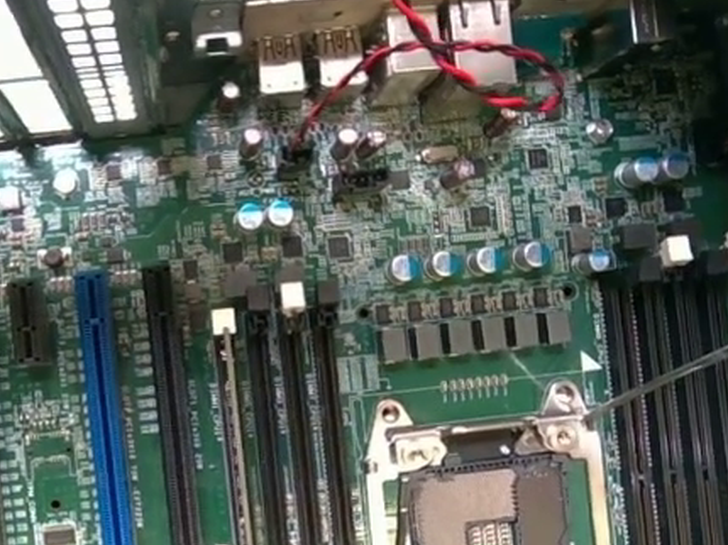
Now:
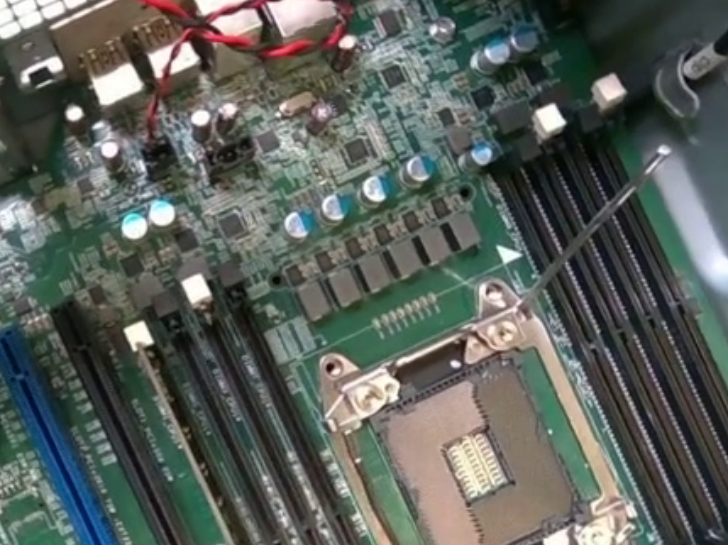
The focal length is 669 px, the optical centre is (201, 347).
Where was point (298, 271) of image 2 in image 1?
[387, 312]
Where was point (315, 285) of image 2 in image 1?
[399, 330]
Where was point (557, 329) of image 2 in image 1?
[612, 449]
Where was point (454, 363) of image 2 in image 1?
[504, 448]
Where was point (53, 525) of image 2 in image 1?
[73, 473]
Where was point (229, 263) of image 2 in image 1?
[328, 281]
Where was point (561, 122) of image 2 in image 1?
[688, 256]
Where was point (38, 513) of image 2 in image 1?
[63, 456]
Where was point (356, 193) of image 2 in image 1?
[466, 257]
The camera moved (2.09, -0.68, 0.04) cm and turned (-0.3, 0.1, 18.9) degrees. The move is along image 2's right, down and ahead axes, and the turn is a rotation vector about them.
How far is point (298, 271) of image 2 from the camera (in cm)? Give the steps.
In image 1: (387, 312)
Lens distortion: small
Without the rotation = (387, 312) rotated by (0.3, -0.1, -18.9) degrees = (364, 250)
Disparity in x = 364 - 298 = 66 px
Pixels from centre = 364 - 201 = 163 px
Depth = (focal length * move right - pixels from centre * move ahead) / disparity = (669 * 2.09 - 163 * 0.04) / 66 = (1398.21 - 6.52) / 66 = 1391.69 / 66 = 21.1 cm
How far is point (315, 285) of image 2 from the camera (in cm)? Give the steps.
In image 1: (399, 330)
Lens distortion: small
Without the rotation = (399, 330) rotated by (0.3, -0.1, -18.9) degrees = (381, 264)
Disparity in x = 381 - 315 = 66 px
Pixels from centre = 381 - 201 = 180 px
Depth = (focal length * move right - pixels from centre * move ahead) / disparity = (669 * 2.09 - 180 * 0.04) / 66 = (1398.21 - 7.2) / 66 = 1391.01 / 66 = 21.1 cm
